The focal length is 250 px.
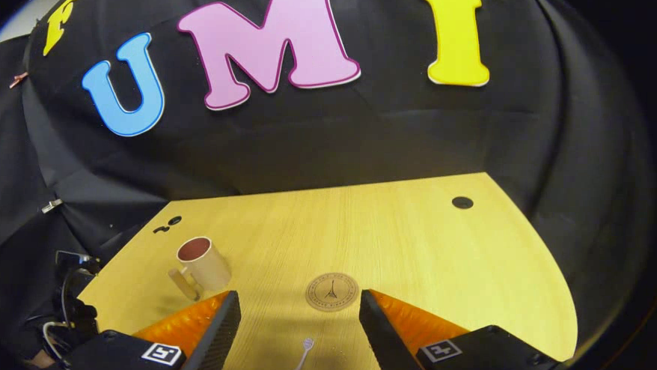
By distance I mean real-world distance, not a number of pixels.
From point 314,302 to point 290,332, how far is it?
0.072 m

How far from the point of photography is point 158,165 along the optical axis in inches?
24.80

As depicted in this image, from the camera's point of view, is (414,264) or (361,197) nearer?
(414,264)

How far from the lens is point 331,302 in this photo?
0.343m

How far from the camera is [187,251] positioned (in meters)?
0.378

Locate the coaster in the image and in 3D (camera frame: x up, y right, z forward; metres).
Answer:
[331, 290], at (-0.198, 0.010, 0.365)

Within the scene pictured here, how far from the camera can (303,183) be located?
2.223 feet

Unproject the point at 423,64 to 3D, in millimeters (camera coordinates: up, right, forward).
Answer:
(298, 221, 442)

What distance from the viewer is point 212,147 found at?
590 millimetres

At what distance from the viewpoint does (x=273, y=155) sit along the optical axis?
0.612 metres

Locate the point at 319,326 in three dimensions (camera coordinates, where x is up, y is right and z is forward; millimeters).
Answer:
(-237, -5, 302)

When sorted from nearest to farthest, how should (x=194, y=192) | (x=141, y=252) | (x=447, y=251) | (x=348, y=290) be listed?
(x=348, y=290), (x=447, y=251), (x=141, y=252), (x=194, y=192)

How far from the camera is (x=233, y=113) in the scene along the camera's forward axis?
1.707ft

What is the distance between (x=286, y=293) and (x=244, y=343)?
0.124 m

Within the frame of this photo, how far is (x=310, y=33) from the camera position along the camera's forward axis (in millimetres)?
406

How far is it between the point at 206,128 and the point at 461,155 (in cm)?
68.3

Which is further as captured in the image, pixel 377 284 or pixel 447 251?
pixel 447 251

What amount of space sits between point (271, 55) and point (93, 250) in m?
1.091
